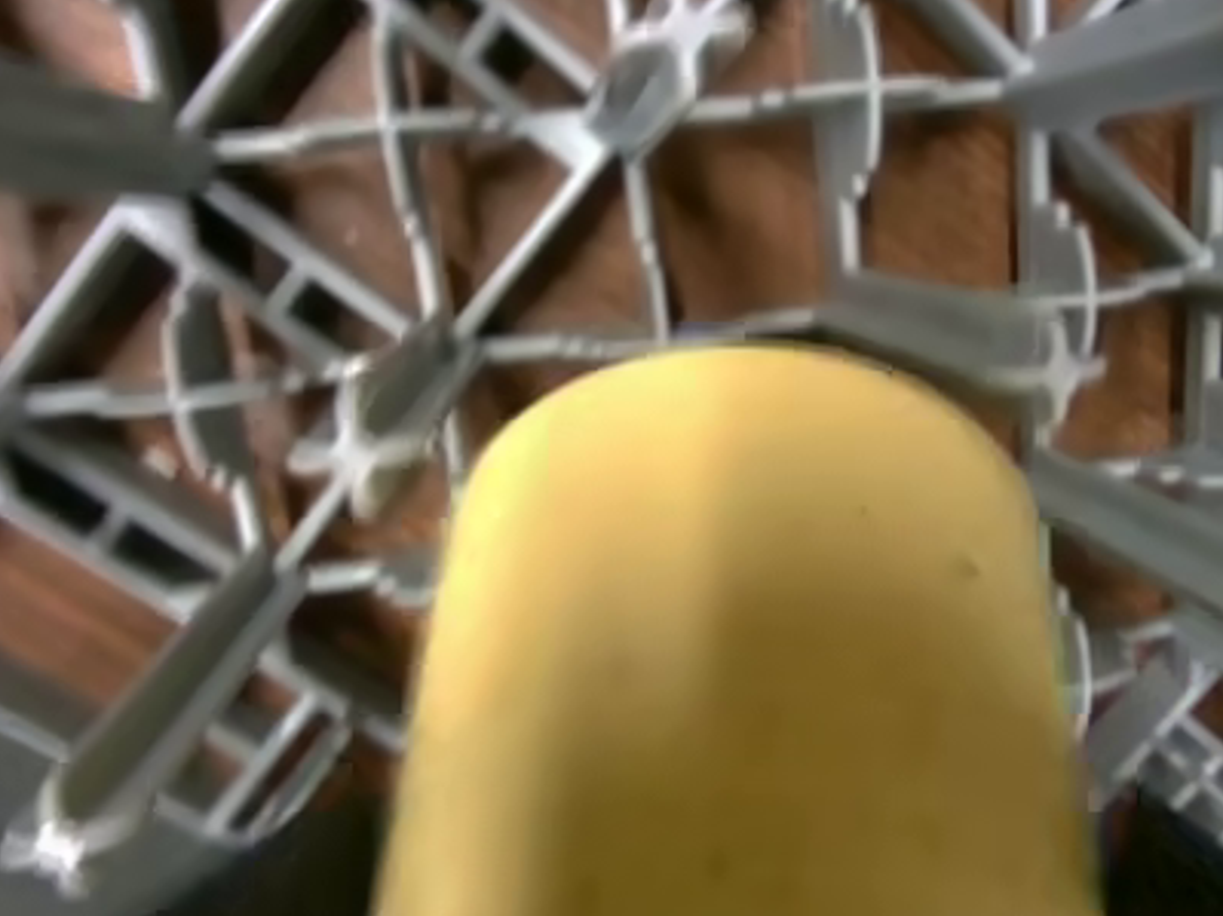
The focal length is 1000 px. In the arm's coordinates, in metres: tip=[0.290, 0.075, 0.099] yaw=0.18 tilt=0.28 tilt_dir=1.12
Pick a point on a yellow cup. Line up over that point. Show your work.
Yellow cup: at (731, 696)
Spot straight below the gripper: (653, 537)
Error right in the picture ≈ -0.003 m
Error up in the picture ≈ 0.020 m, ignoring height (the point only appears below the landing spot because of the viewpoint)
Picture right, in the arm's axes = (cos(yaw), sin(yaw)) = (cos(0.18), sin(0.18)) = (0.984, 0.179)
Picture up, in the arm's axes = (-sin(yaw), cos(yaw)) = (-0.179, 0.984)
Move = error right × picture right + error up × picture up = -0.003 × (0.984, 0.179) + 0.020 × (-0.179, 0.984) = (-0.007, 0.019) m
Target = tip + move = (0.290, 0.075) + (-0.007, 0.019) = (0.283, 0.094) m
Length of the move = √((-0.007)² + 0.019²) = 0.02025 m
Already lined up (within 0.02 m)? 0.02025 ≥ 0.02, so no
